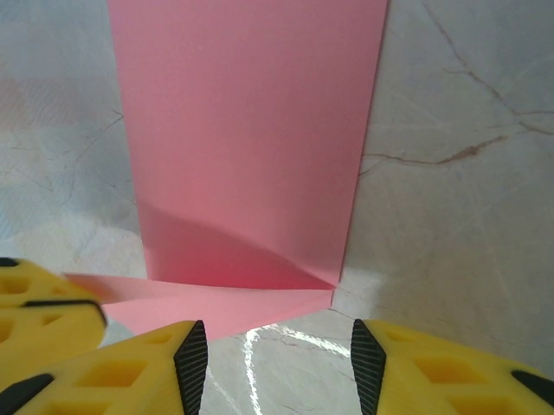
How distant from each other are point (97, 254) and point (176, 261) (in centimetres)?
8.3

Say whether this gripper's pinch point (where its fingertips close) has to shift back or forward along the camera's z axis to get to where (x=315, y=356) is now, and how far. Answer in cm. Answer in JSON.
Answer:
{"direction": "forward", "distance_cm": 2.5}

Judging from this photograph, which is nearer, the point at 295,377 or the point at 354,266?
the point at 354,266

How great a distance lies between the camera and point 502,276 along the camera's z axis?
7.3cm

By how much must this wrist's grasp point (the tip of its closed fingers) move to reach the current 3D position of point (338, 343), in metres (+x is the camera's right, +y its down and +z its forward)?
(0.020, 0.008, 0.016)

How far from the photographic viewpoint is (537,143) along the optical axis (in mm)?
61

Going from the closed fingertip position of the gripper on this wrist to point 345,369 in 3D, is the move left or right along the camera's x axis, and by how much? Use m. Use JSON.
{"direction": "right", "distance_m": 0.022}

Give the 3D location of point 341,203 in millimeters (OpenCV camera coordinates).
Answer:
(18, -1, 91)

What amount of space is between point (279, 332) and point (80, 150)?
0.14m

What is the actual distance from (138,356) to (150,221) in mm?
92

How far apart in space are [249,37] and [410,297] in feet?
0.27

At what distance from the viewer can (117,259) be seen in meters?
0.19

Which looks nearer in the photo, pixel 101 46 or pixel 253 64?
pixel 253 64

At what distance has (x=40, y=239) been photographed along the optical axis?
0.879ft

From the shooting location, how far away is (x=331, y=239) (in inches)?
3.81

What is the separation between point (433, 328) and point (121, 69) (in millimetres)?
136

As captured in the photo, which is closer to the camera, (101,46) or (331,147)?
(331,147)

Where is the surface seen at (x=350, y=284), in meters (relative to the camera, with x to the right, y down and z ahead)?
(0.022, 0.022, 0.098)

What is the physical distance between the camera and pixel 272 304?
12.2 centimetres

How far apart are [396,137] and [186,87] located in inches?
2.76

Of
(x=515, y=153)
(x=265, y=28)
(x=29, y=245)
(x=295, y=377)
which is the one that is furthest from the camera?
(x=29, y=245)

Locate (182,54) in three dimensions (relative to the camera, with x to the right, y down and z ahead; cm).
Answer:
(-2.9, -4.9, 10.7)

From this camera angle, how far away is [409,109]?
73 mm

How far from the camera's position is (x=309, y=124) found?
0.09 m

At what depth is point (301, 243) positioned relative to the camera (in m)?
0.10

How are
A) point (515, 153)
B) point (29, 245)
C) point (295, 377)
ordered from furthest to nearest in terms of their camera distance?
1. point (29, 245)
2. point (295, 377)
3. point (515, 153)

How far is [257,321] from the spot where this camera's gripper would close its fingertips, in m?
0.04
